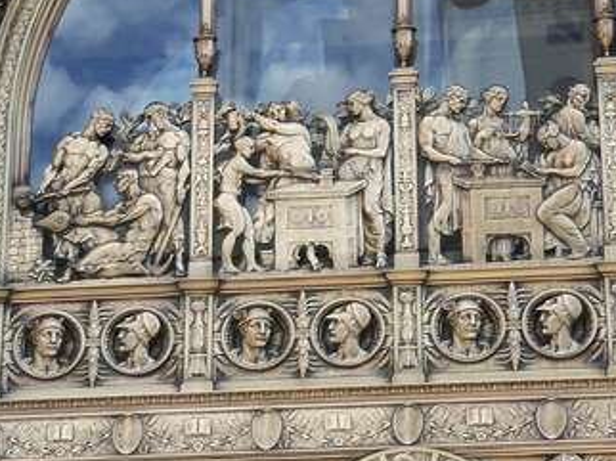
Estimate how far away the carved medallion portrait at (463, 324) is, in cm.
1274.5
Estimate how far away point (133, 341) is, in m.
12.82
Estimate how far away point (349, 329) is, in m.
11.25
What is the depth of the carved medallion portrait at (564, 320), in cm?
1123.1
